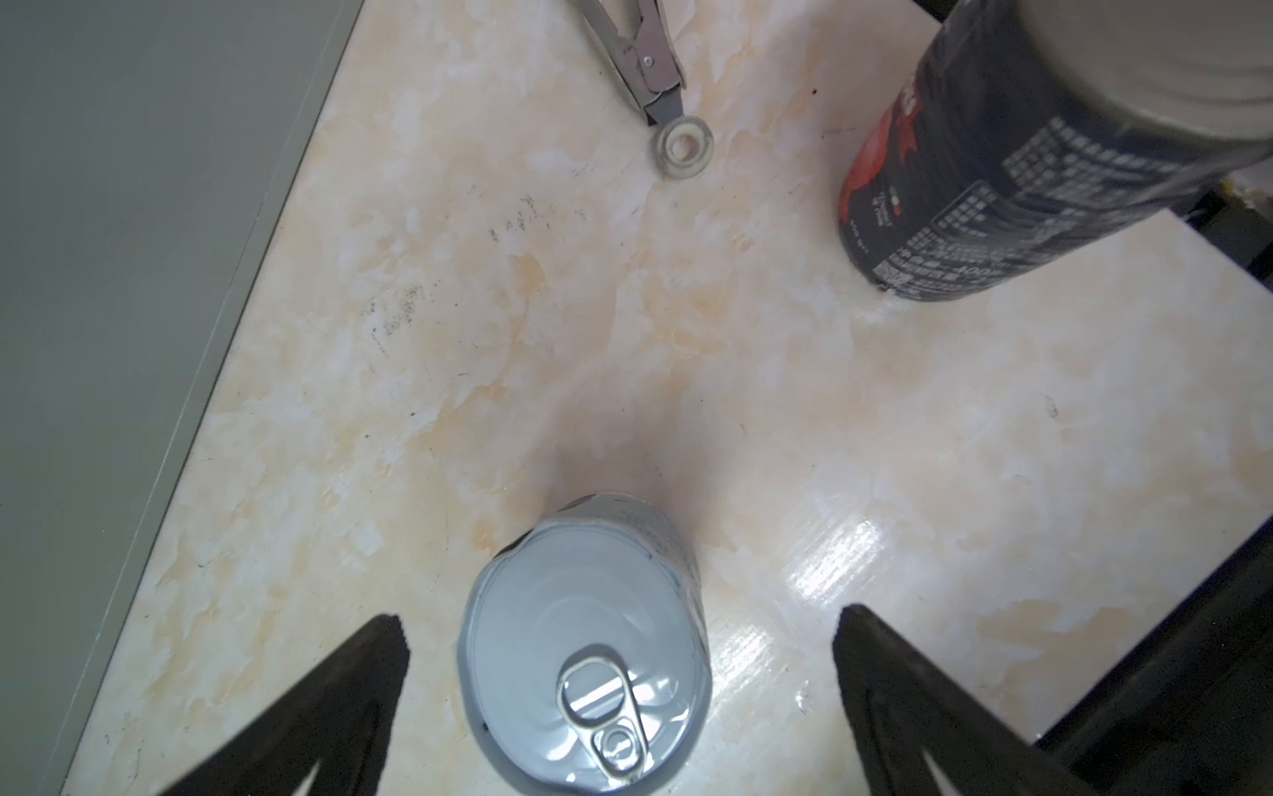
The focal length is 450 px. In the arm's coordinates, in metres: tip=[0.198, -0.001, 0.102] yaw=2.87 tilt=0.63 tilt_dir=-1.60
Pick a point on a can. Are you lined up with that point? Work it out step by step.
Can: pixel (585, 664)
Going straight down, the gripper lands at: (636, 577)
Offset right in the image ≈ -0.015 m
Offset up in the image ≈ -0.023 m
Image right, in the arm's axes = (cos(yaw), sin(yaw)) = (cos(2.87), sin(2.87)) = (-0.963, 0.268)
Image up, in the arm's axes = (-sin(yaw), cos(yaw)) = (-0.268, -0.963)
Move = offset right × image right + offset up × image up = -0.015 × (-0.963, 0.268) + (-0.023) × (-0.268, -0.963) = (0.021, 0.018) m
Target = tip + move = (0.198, -0.001) + (0.021, 0.018) = (0.219, 0.017) m
Length of the move = √(0.021² + 0.018²) = 0.028 m
Lined up (within 0.02 m)? 0.028 ≥ 0.02, so no
